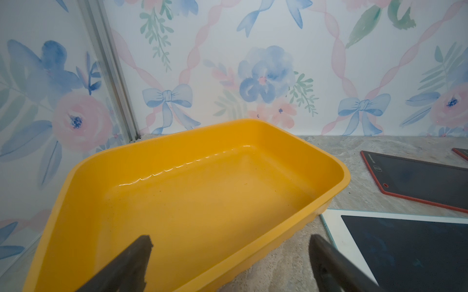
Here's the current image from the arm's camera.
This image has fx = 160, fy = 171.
Does the tablet near <402, 174> lie left or right of the jaws? right
How far past the fingertips, in the pointing direction, is the tablet near <402, 174>? In cm, please. approximately 20.4 cm
